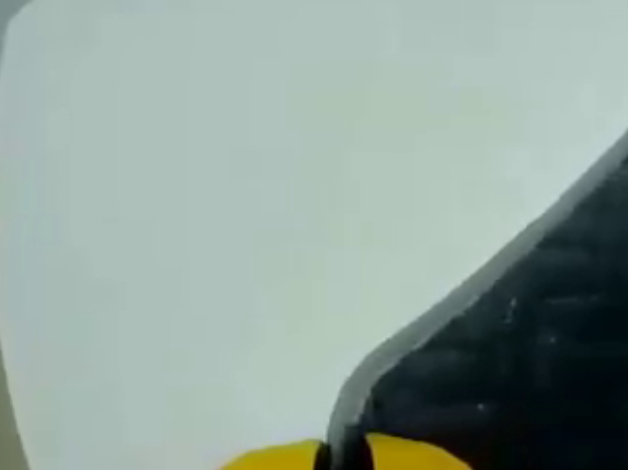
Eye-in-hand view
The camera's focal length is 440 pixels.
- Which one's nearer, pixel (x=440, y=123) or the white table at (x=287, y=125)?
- pixel (x=440, y=123)
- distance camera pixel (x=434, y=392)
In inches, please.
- around 4.7 in
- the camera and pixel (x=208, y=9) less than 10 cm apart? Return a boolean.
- false
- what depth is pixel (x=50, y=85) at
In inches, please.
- around 12.1 in
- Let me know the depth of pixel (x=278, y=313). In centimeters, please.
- around 15.1 cm
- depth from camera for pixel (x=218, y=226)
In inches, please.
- around 7.0 in
